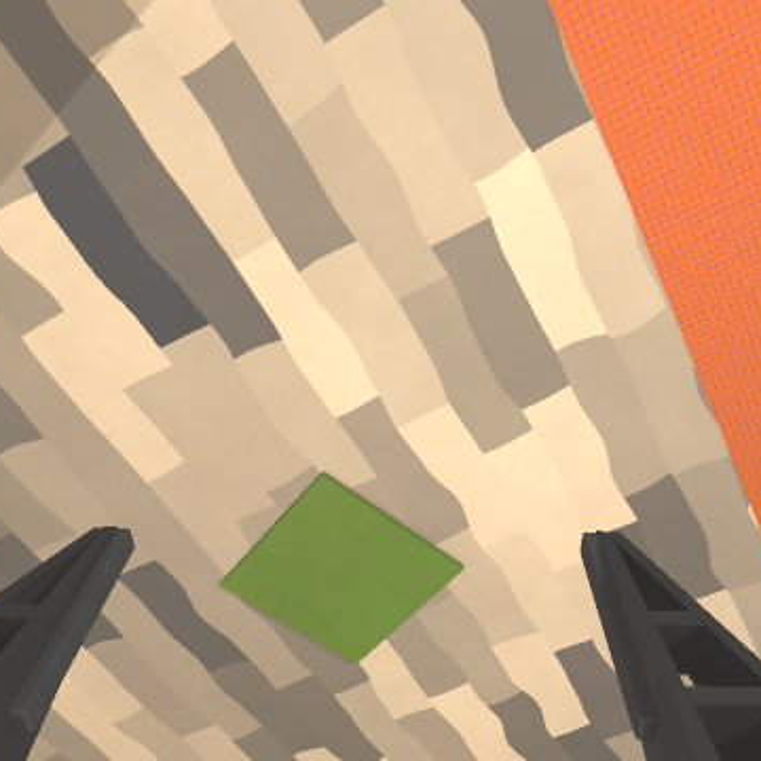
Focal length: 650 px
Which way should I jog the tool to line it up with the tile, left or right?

left

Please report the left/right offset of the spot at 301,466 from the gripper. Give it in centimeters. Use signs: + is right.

-4.8

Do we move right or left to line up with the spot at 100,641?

left

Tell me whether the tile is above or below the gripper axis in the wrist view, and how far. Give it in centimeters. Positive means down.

18.0

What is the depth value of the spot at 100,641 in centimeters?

37.2

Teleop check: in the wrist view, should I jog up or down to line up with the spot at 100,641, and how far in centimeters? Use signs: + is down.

23.8

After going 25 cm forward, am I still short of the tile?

no

